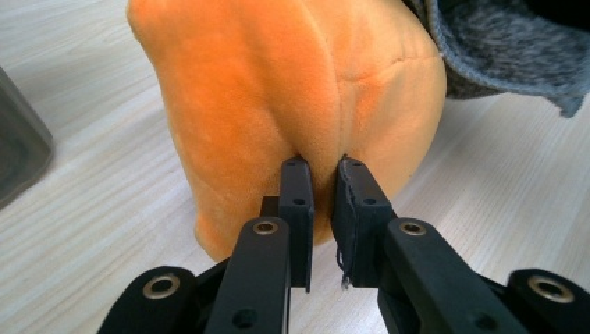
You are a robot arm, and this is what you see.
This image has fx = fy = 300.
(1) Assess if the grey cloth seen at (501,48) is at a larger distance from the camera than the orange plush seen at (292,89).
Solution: yes
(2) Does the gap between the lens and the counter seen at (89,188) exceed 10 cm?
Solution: yes
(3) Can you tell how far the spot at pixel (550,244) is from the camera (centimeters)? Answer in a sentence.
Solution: From the lens, the spot at pixel (550,244) is about 17.7 cm away.
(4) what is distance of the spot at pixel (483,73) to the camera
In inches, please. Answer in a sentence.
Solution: The spot at pixel (483,73) sits 5.2 in from the camera.
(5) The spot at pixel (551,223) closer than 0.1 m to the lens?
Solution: no
